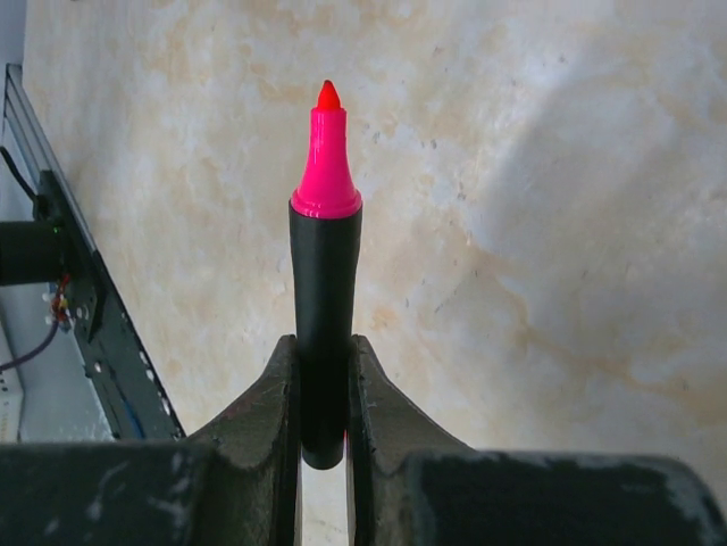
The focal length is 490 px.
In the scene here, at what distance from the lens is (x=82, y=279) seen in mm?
448

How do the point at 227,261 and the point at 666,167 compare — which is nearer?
the point at 666,167

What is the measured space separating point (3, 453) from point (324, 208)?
77mm

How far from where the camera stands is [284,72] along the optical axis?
23.2 cm

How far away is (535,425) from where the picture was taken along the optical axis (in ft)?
0.531

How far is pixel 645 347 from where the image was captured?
0.449 feet

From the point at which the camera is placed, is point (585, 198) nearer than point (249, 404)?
No

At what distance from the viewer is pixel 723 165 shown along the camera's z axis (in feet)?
0.399

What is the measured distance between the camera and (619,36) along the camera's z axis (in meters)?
0.134

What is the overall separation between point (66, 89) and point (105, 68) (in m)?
0.106

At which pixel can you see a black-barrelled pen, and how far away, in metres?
[325, 267], 0.109 metres

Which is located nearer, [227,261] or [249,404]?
[249,404]

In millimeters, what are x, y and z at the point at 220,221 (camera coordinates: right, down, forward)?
(-84, -30, 286)

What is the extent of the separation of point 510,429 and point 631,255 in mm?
70

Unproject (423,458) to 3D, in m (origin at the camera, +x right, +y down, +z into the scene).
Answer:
(0.004, 0.013, 0.034)

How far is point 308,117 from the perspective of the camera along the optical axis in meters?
0.224

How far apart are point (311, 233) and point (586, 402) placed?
10.1cm

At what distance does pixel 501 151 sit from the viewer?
0.160 m
